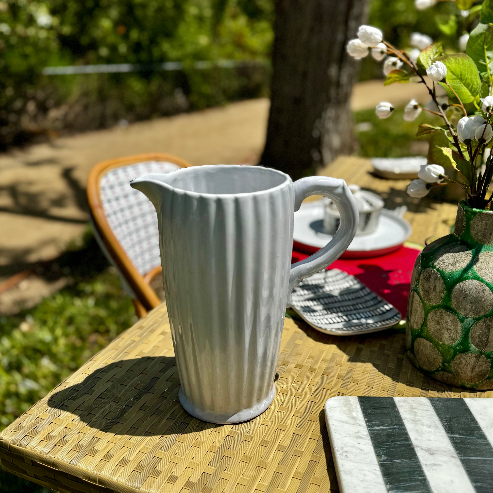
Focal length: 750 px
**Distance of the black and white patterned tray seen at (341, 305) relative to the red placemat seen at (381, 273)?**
139 mm

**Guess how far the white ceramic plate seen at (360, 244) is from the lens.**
1253 mm

